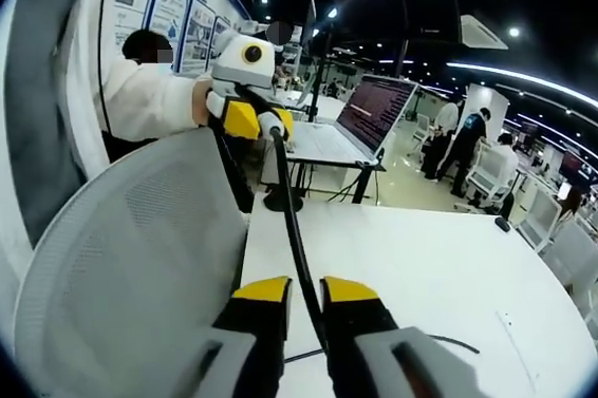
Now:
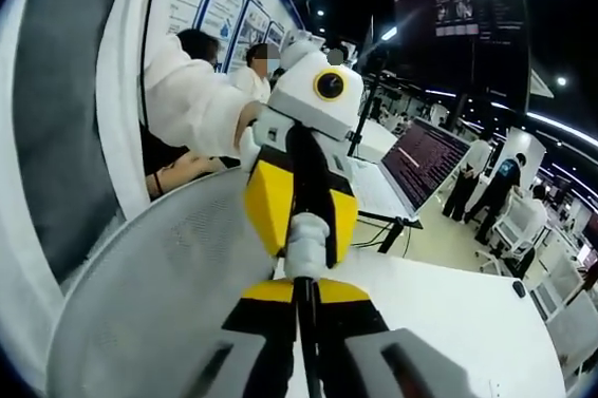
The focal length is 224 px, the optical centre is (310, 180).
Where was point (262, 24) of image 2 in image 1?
[208, 20]
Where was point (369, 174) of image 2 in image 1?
[325, 132]
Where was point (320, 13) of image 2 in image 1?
[264, 1]
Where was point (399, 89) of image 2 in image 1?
[353, 64]
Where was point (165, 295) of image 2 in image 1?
[140, 248]
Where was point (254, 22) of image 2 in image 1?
[199, 20]
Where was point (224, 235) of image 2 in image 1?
[191, 192]
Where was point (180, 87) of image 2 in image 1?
moved
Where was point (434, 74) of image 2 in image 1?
[373, 31]
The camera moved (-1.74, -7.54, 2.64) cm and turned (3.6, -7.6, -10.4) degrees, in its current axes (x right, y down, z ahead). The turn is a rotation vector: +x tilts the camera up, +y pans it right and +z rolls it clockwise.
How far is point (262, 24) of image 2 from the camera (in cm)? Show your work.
Same point in image 1: (208, 20)
Lens distortion: too large to triangulate
Estimated depth ≈ 262.4 cm
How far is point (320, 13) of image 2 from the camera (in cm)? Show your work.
Same point in image 1: (264, 1)
Lens distortion: too large to triangulate
Estimated depth ≈ 387.4 cm
